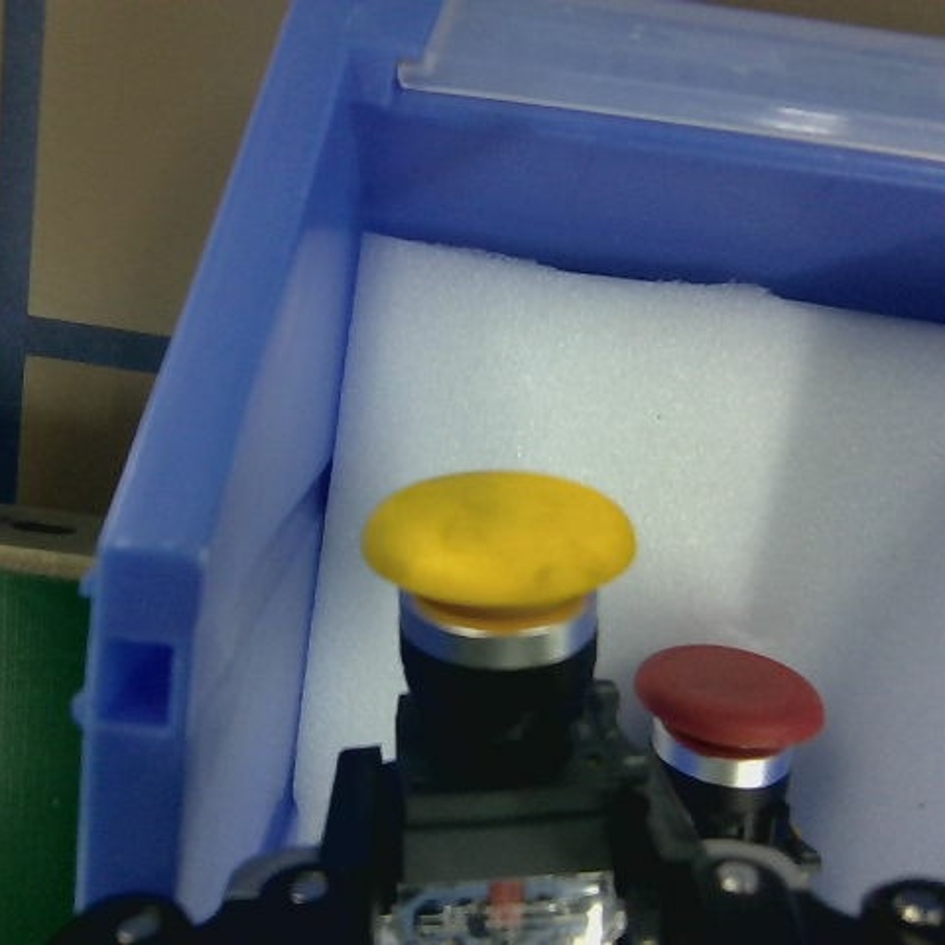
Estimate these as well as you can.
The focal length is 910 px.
### the red button how wide
About 39 mm.

### Please report the distance between the lens and the white foam.
About 216 mm.

### The red button located at [731, 703] to the white foam located at [827, 477], how far?
About 61 mm.

### How far does the red button lie from the point of view of this shot?
About 193 mm.

